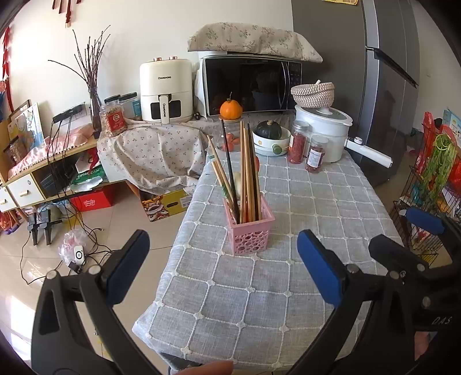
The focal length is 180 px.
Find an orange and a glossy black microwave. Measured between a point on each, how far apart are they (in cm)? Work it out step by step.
Orange: pixel (230, 110), depth ≈ 58.8 cm
Glossy black microwave: pixel (251, 84), depth ≈ 65.2 cm
Difference across the image ≈ 17.8 cm
Depth difference = 65.2 − 58.8 = 6.4 cm
Distance = √(difference across the image² + depth difference²) = √(17.8² + 6.4²) = 18.9 cm
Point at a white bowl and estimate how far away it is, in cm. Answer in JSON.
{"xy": [267, 143], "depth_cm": 60.3}
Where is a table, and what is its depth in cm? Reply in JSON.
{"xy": [331, 202], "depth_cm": 43.7}
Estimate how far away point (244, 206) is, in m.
0.325
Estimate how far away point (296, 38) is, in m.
0.531
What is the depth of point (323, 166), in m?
0.578
